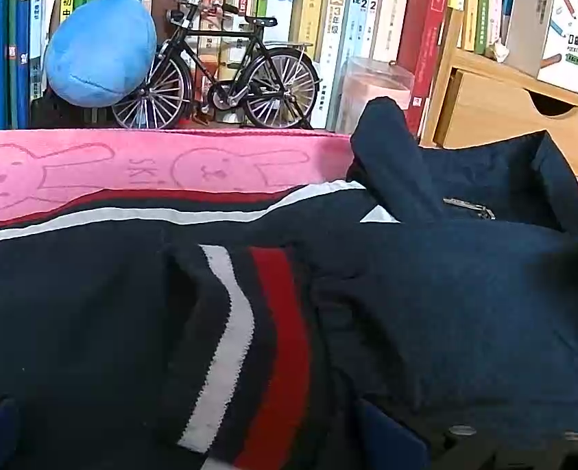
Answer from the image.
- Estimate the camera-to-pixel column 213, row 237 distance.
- Roughly 20.8 cm.
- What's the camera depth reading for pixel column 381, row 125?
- 28.5 cm from the camera.
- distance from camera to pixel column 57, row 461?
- Around 11.3 cm.
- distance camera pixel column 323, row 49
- About 38.3 cm.
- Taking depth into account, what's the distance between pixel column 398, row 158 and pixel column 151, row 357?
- Approximately 17.9 cm.
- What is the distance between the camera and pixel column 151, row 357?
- Close to 14.8 cm.
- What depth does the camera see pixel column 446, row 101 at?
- 39.2 cm from the camera.
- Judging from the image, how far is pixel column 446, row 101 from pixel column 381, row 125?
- Around 13.9 cm, point to point.
